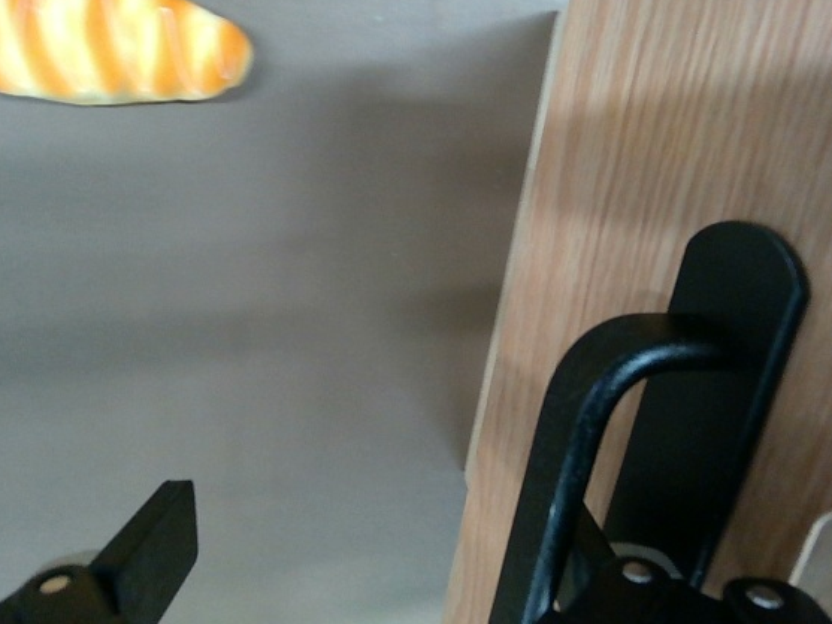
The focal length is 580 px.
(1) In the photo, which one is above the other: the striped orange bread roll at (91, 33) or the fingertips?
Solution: The striped orange bread roll at (91, 33).
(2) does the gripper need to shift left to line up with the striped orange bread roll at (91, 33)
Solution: yes
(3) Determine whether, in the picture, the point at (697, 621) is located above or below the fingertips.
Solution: Below.
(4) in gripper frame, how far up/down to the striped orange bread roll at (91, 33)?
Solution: 14.3 cm up.
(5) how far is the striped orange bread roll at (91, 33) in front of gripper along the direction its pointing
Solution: 12.4 cm forward.
